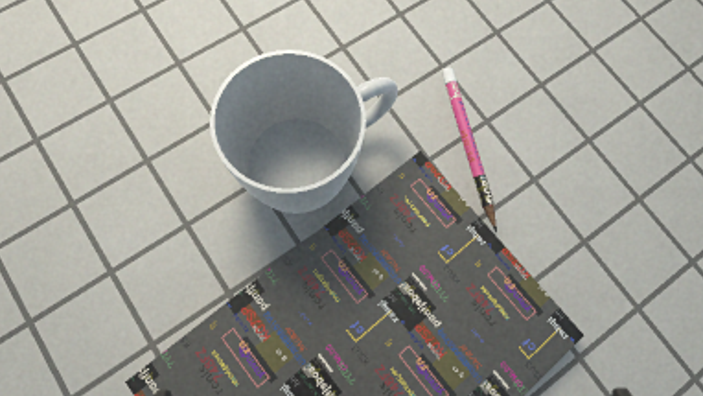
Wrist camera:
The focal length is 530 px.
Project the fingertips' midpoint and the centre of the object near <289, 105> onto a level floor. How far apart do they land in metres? 0.134 m
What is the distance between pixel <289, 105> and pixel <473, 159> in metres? 0.131 m
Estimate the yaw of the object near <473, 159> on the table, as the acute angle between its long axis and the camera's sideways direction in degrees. 77°
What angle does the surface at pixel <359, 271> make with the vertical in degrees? 90°
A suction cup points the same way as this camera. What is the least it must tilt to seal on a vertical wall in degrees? 75°
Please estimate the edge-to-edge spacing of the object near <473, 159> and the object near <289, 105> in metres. 0.055 m
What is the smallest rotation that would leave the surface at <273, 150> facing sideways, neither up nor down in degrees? 90°
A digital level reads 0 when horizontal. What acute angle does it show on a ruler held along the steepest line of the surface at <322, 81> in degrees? 87°
